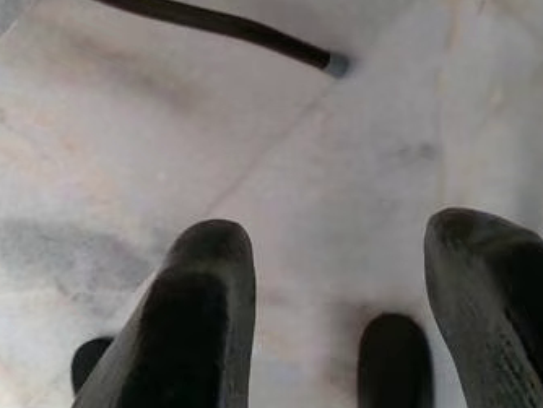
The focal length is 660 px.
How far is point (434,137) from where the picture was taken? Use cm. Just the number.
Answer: 67.1
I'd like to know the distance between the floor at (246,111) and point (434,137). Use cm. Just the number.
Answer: 19.8
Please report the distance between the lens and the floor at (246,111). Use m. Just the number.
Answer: 0.696
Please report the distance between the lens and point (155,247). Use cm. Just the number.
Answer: 68.9
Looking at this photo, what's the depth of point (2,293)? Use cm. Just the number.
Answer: 70.4
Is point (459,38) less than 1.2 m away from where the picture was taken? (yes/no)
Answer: Yes
